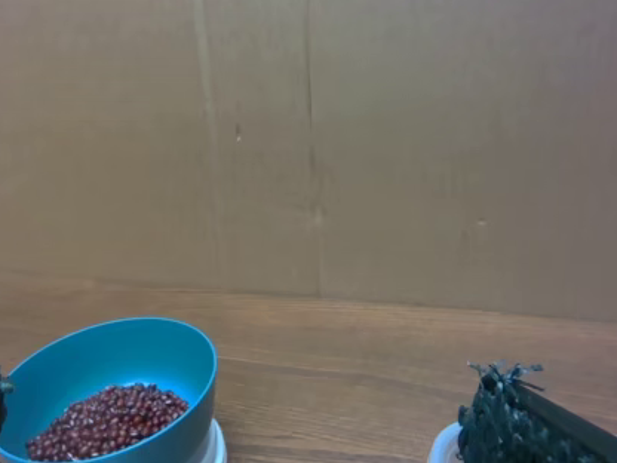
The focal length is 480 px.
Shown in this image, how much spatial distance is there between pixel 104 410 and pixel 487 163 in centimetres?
46.1

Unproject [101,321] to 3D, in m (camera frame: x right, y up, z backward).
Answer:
(-0.284, -0.124, -0.631)

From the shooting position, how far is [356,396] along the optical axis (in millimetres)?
475

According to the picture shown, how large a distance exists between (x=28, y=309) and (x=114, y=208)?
19.9 cm

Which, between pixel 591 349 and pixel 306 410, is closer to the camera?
pixel 306 410

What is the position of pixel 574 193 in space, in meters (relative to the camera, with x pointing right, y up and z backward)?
(0.278, 0.040, -0.548)

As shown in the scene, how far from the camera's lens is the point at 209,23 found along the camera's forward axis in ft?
1.909

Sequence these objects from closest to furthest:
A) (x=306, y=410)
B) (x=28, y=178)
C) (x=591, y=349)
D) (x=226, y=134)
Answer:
1. (x=306, y=410)
2. (x=591, y=349)
3. (x=226, y=134)
4. (x=28, y=178)

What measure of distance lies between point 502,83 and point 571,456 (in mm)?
518

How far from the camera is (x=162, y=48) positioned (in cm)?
60.8

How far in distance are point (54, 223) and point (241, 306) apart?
1.188ft

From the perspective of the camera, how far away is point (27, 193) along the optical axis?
74.8 cm

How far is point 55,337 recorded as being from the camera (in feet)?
1.945

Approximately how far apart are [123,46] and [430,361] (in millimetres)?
547

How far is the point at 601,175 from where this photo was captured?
1.759 feet

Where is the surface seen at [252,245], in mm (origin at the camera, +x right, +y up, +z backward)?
(-79, -19, -667)

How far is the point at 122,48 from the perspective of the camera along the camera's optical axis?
2.038 ft

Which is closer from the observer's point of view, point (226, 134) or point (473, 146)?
point (473, 146)

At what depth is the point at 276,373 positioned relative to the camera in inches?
20.20

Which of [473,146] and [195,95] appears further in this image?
[195,95]

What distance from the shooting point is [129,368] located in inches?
16.58

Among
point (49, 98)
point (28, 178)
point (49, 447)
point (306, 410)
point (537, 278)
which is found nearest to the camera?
point (49, 447)

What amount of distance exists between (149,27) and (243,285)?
0.376m
